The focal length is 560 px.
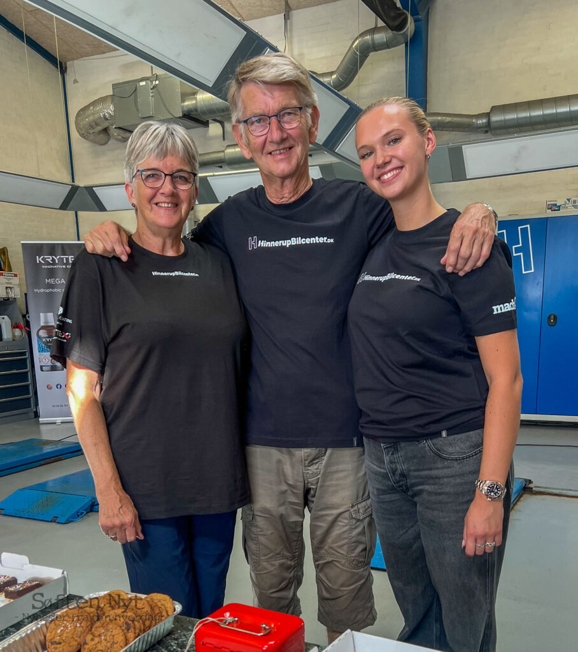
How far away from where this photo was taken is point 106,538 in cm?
357

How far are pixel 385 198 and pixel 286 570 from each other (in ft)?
3.88

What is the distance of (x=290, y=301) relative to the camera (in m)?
1.66

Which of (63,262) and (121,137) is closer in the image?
(63,262)

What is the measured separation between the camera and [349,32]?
7.80m

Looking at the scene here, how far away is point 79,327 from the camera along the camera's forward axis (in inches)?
60.4

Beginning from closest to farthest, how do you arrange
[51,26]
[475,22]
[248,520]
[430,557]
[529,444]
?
[430,557] → [248,520] → [529,444] → [475,22] → [51,26]

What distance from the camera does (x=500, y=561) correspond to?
4.83 ft

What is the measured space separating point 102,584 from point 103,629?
220 centimetres

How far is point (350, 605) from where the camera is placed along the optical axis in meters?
1.73

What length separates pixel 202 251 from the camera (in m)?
1.77

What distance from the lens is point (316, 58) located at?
8.12 m

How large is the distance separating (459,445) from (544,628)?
1618mm

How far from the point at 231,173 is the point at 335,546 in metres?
3.95

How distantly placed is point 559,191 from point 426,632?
6503 millimetres

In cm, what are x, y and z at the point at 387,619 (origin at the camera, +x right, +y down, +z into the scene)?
(45, 132, 254)

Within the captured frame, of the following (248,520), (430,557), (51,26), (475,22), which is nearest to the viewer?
(430,557)

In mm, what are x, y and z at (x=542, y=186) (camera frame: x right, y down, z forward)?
(3116, -1709, 6930)

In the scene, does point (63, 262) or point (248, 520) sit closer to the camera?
point (248, 520)

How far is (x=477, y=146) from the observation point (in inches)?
162

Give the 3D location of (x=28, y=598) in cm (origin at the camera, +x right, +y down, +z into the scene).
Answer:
(-54, 56, 116)

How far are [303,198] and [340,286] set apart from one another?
321 mm
